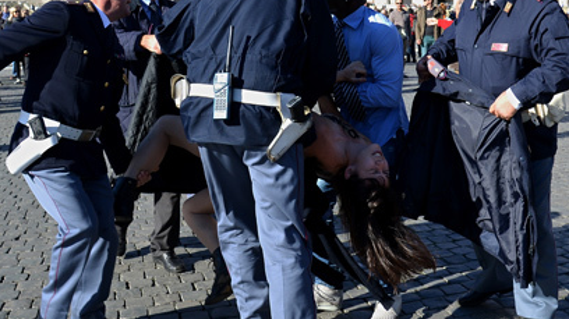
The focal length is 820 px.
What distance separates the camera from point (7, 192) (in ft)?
24.8

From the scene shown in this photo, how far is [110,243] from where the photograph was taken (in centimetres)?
391

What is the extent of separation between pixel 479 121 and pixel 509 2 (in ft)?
1.94

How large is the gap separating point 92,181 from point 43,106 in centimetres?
43

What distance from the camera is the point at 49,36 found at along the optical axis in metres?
3.65

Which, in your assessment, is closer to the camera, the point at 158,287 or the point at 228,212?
the point at 228,212

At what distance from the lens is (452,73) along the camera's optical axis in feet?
13.0

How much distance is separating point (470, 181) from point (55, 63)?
6.56 ft

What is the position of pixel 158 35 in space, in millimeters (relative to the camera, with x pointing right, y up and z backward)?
(-517, 511, -3406)

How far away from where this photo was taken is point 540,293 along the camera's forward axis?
3.86 meters

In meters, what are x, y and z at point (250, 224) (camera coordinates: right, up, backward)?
(-0.15, -0.28, -3.56)

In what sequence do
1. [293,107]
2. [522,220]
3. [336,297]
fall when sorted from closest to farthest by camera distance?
[293,107] → [522,220] → [336,297]

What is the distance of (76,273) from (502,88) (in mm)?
2152

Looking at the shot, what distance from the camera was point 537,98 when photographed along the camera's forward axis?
3.56 metres

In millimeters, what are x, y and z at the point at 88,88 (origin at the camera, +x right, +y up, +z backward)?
(-879, 321, -3749)

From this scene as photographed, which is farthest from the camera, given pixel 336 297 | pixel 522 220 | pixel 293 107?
pixel 336 297

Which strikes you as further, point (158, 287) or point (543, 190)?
point (158, 287)

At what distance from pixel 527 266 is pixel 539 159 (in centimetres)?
53

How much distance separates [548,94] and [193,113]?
5.16ft

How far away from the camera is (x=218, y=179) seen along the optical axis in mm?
3388

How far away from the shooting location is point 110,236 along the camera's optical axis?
391 cm

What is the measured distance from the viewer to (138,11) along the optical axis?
5.11 meters
